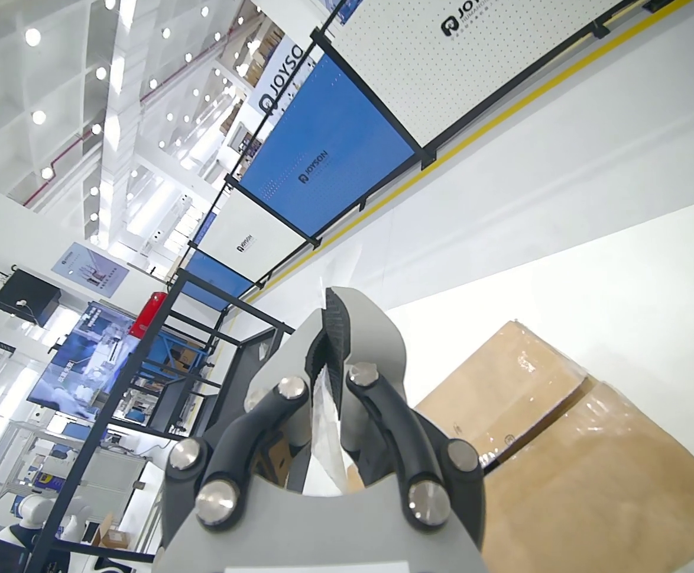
**Distance from camera to the point at (294, 293) minus distance to the point at (460, 195): what is it?**
Something like 3.6 feet.

**What depth does the camera see the point at (93, 431) at?**
1.8 feet from the camera.

**I'm wondering how far the point at (501, 349) is from the point at (439, 163).**
Approximately 6.7 feet.

**Which one's further back, the point at (439, 163) or the point at (501, 349)?**
The point at (439, 163) lies farther out.

**what is distance of the point at (14, 394) to the camera**
10.4 feet or so.

**The point at (509, 196) is how far from the camera?**
The camera is 4.7 feet from the point at (509, 196).

